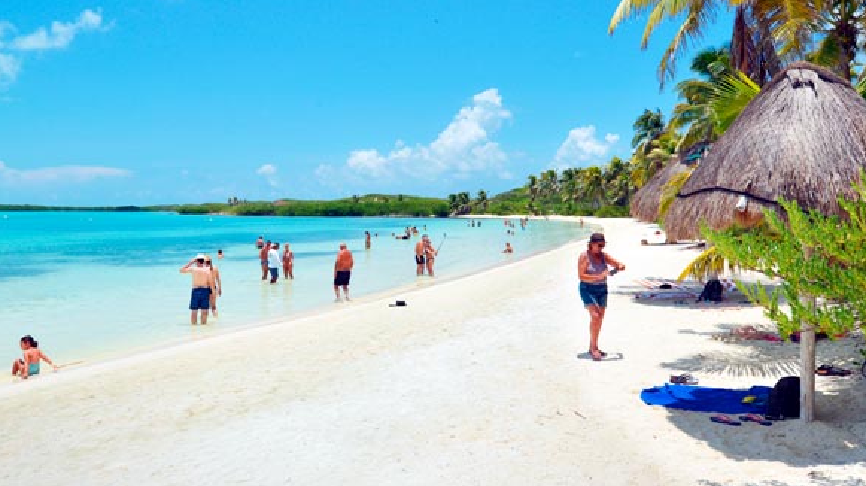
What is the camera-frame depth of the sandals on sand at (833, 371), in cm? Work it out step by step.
Edge pixels: (815, 370), (851, 371)
Real span parallel to the image plane: about 36.5 cm
Apparent span = sqrt((851 - 815)^2 + (371 - 370)^2) = 36 px
Focal length: about 580 px
Distance from the camera = focal length * real span / apparent span = 580 * 36.5 / 36 = 588.1 cm
